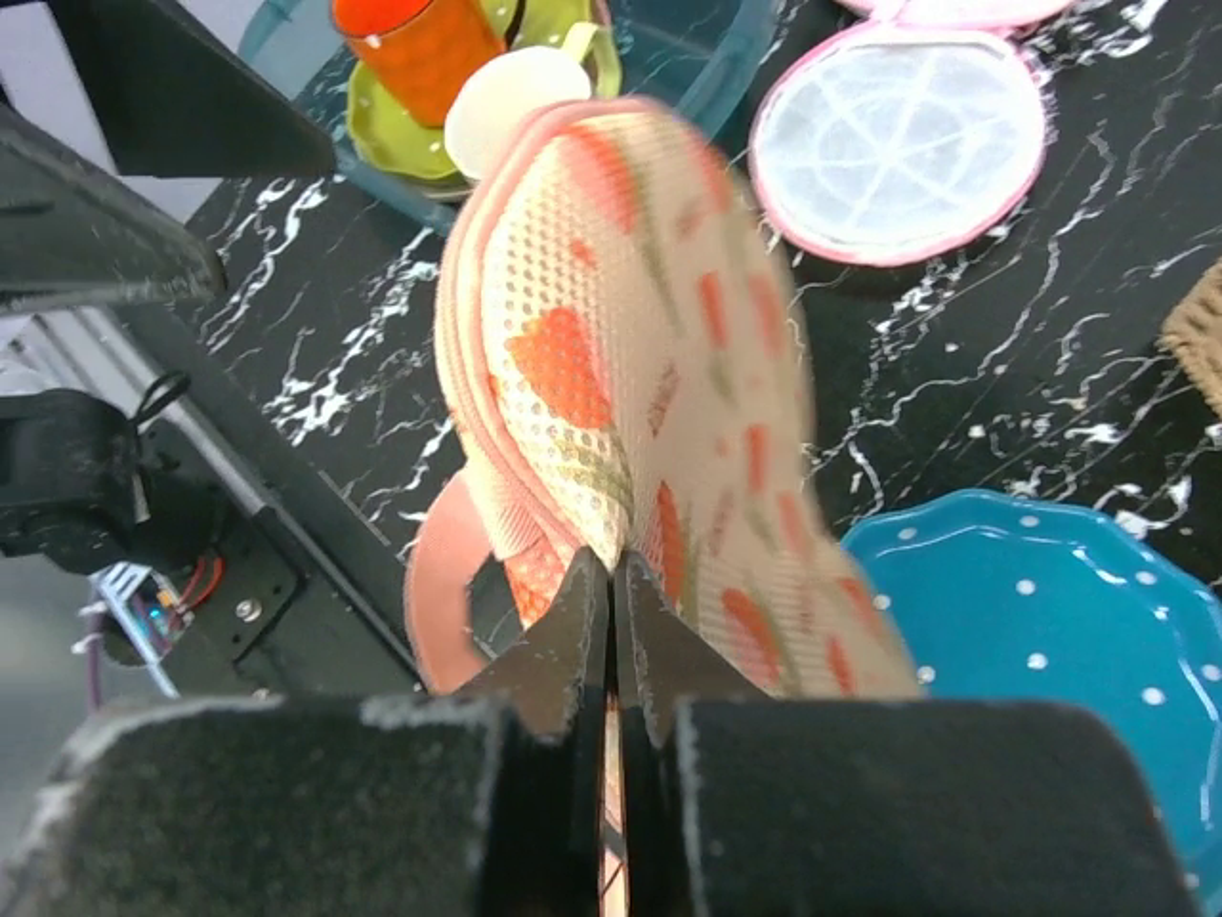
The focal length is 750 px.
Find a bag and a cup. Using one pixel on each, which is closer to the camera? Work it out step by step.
Bag: pixel (625, 381), depth ~ 14.6 cm
Cup: pixel (537, 77), depth ~ 38.7 cm
Comparison: 14.6 < 38.7
Closer: bag
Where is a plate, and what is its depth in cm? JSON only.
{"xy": [1020, 600], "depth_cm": 33.9}
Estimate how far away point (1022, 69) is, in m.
0.408
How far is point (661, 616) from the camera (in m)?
0.105
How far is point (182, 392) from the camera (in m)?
0.557
